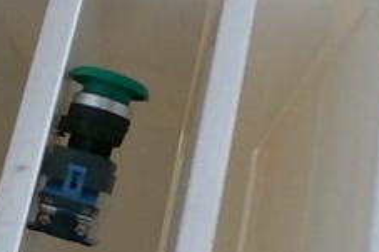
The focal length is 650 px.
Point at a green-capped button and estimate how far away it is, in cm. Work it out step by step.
Pixel: (87, 152)
Edges: (57, 238), (113, 70)
Size in pixels = √((113 - 57)² + (238 - 70)²) = 177 px
True size ≈ 7.7 cm
Distance = focal length · true size / size in pixels = 650 · 7.7 / 177 = 28.3 cm
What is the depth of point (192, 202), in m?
0.235
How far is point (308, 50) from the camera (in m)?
0.354
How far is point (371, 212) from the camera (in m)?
0.232
